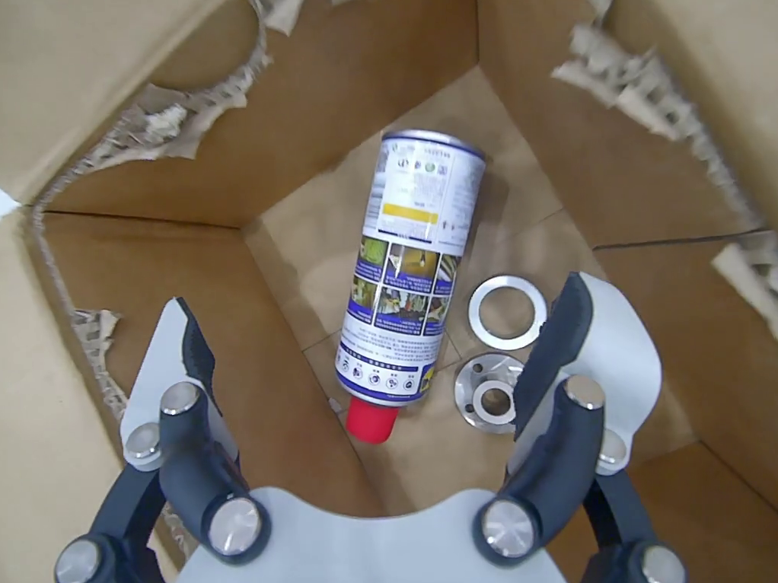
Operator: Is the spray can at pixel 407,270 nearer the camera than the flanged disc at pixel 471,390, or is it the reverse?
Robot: spray can
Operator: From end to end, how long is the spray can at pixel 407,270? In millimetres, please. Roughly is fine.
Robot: 198
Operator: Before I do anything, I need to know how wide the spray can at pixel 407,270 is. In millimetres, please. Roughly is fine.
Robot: 61
